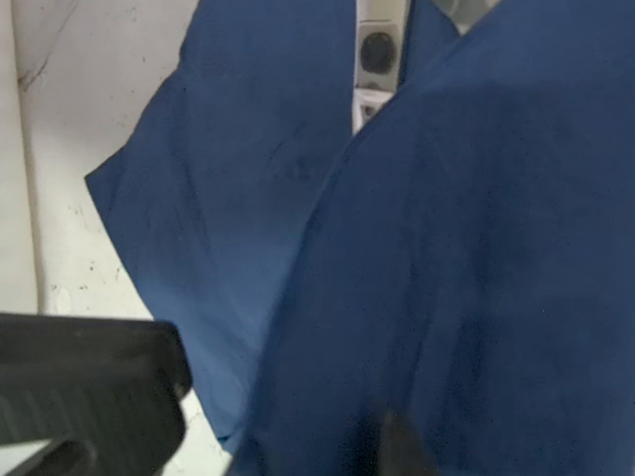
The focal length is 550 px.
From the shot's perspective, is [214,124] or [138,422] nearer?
[138,422]

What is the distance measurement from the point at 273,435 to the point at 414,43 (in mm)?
80

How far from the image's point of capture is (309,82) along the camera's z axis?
13.8 cm

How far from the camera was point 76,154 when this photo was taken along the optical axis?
0.227 meters

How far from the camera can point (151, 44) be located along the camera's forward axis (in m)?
0.182

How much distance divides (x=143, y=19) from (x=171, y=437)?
13.5 cm

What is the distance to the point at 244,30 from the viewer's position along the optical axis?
145mm

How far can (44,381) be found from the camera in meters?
0.094

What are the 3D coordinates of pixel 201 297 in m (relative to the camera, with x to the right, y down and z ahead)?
(-0.038, 0.017, 0.184)

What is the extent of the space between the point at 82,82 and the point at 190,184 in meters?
0.078

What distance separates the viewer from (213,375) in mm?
189

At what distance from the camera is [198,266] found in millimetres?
182

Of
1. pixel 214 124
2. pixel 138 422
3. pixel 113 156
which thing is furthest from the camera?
pixel 113 156

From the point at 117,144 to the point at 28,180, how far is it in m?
0.079

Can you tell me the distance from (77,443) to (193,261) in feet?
0.270

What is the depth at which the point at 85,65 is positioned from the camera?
211 mm

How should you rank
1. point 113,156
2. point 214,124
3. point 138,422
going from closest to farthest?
point 138,422 → point 214,124 → point 113,156

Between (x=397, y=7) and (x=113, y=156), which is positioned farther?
(x=113, y=156)

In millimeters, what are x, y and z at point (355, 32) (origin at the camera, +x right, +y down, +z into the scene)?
(9, -47, 127)

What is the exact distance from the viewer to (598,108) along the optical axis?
90 millimetres

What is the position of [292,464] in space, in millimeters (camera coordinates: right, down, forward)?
(-3, 29, 83)

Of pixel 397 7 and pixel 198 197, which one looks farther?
pixel 198 197

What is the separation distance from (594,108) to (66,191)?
21.5cm
